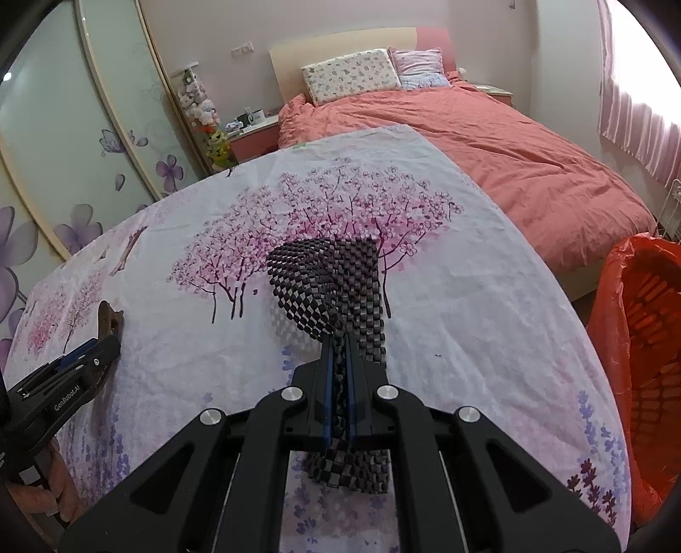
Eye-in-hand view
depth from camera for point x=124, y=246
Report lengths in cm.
about 28.3 centimeters

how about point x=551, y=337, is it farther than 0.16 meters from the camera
no

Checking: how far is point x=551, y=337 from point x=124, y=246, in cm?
about 46.9 centimeters

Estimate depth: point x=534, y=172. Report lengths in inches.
about 24.4 inches

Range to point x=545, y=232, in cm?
about 45.7 centimeters

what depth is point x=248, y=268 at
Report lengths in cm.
about 19.0 centimeters

